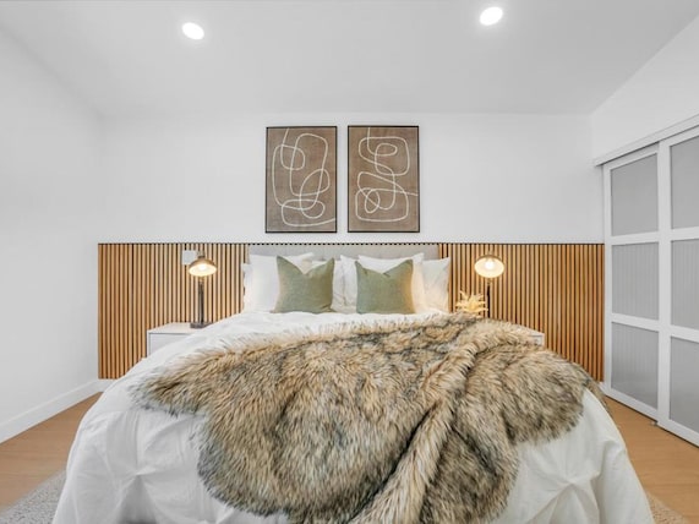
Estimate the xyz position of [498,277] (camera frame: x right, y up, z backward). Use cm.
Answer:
(135, -14, -344)

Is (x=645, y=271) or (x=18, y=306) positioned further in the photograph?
(x=645, y=271)

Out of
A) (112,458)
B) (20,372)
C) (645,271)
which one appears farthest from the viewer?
(645,271)

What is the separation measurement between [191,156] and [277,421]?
2.95m

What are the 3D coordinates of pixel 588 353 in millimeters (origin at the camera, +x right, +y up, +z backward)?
(2143, -821, -3427)

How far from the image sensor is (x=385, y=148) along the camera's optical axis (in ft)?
11.2

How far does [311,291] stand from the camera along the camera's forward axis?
2.71 metres

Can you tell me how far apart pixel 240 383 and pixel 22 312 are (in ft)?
7.51

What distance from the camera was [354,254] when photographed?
333 cm

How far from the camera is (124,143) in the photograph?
339 centimetres

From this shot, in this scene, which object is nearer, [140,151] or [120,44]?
[120,44]

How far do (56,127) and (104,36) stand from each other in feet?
2.77

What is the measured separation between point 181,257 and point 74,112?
145cm

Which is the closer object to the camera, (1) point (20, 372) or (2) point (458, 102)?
(1) point (20, 372)

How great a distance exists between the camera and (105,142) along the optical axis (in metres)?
3.40

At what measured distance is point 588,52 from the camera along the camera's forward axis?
2.73 meters

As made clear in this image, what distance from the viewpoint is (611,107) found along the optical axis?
3.20 m

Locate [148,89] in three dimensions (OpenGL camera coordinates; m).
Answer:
(-1.66, 1.42, -3.06)

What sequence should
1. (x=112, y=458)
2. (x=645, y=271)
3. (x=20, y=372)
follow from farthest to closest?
(x=645, y=271)
(x=20, y=372)
(x=112, y=458)

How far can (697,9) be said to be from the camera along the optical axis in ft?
7.67

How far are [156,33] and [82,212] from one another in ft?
5.30

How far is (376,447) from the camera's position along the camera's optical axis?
1.12 meters

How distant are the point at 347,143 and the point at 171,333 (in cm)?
219
